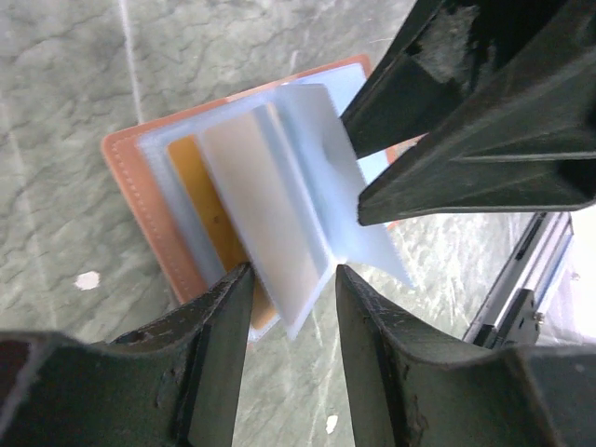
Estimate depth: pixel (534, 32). 12.9 cm
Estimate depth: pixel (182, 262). 14.3 cm
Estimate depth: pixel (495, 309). 37.6 cm
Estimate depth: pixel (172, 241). 14.0 cm
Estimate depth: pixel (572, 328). 56.1 cm
